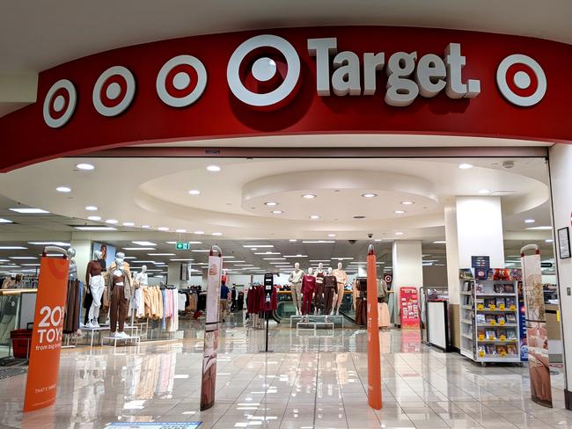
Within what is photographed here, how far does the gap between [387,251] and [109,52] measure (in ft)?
66.2

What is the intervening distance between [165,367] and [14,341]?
334 cm

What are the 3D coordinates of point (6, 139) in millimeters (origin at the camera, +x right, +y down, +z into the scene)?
(-3008, -810, 5164)

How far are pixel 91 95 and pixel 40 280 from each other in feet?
8.30

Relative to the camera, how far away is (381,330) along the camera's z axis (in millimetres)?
16875

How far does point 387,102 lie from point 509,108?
1031 mm

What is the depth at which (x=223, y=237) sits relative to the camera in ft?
57.1

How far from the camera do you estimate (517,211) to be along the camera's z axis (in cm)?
1139

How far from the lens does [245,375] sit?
778cm

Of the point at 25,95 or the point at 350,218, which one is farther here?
the point at 350,218

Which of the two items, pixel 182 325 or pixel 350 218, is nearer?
pixel 350 218

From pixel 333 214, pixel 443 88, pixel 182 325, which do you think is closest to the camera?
pixel 443 88

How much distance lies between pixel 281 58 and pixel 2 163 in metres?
3.30

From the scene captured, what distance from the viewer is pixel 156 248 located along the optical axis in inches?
913

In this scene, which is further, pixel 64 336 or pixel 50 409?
pixel 64 336

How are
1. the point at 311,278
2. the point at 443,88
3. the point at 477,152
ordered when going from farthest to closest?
the point at 311,278, the point at 477,152, the point at 443,88

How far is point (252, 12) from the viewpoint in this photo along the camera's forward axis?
3.80 metres

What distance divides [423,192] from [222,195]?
4.61m

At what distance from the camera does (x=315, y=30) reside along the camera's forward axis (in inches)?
158

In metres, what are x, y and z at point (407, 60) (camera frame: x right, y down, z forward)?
(0.98, -1.25, 3.89)

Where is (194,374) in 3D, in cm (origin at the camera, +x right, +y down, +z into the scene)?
(-151, 264, 790)

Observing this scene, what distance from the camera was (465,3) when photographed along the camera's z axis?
3.67 metres

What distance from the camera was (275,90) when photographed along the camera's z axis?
153 inches
